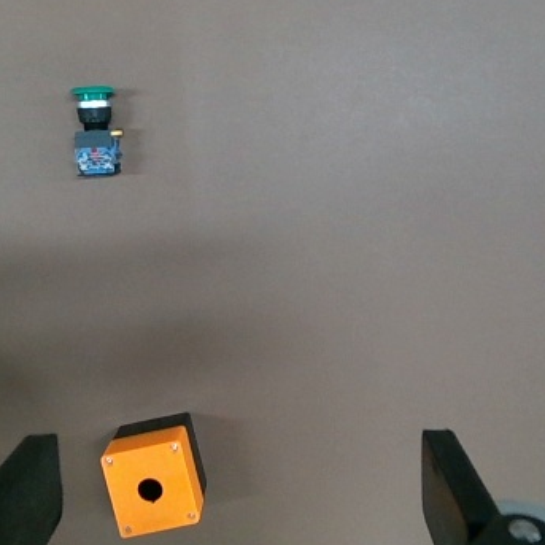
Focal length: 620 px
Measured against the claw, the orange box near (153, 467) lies left.
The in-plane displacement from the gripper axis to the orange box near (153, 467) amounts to 9.9 centimetres left and 20.3 centimetres down.
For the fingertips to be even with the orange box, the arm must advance 35.5 centimetres.
